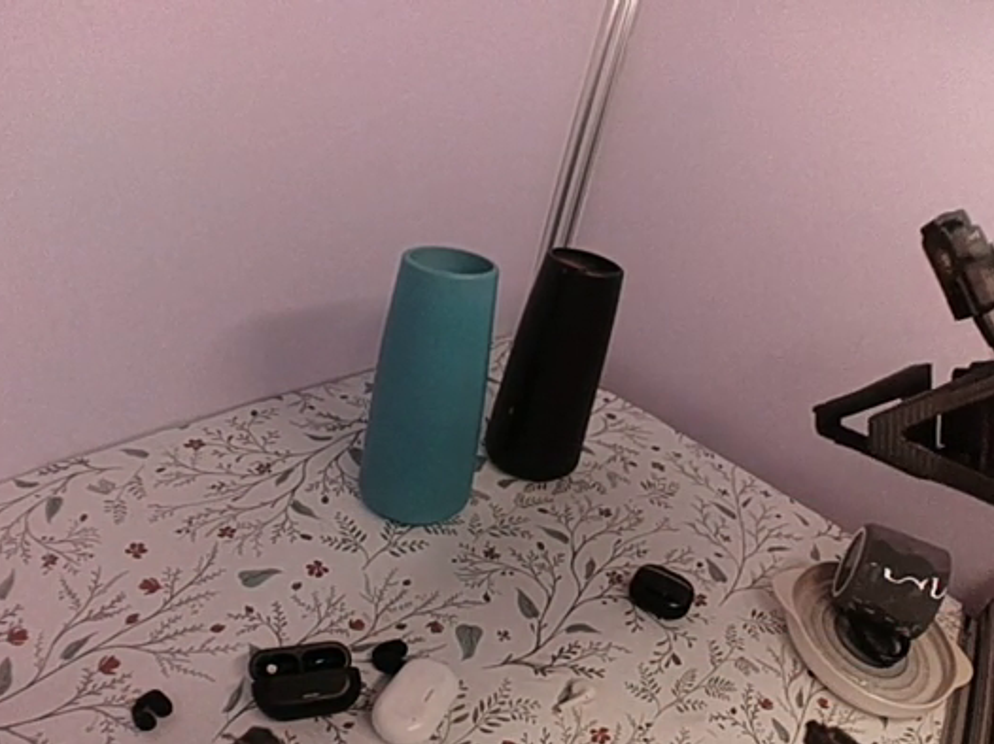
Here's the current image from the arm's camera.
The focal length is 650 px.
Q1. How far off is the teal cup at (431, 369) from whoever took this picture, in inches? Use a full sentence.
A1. Looking through the camera, the teal cup at (431, 369) is about 17.9 inches away.

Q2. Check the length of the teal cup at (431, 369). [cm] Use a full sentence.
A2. The span of the teal cup at (431, 369) along its longest direction is 22.1 centimetres.

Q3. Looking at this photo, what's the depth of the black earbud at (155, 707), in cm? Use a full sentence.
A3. From where the picture was taken, the black earbud at (155, 707) is about 31.1 centimetres away.

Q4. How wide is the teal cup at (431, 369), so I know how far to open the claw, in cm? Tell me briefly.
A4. The teal cup at (431, 369) has a width of 8.5 centimetres.

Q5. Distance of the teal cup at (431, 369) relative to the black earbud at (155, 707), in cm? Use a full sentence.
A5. A string stretched from the black earbud at (155, 707) to the teal cup at (431, 369) would measure 29.3 centimetres.

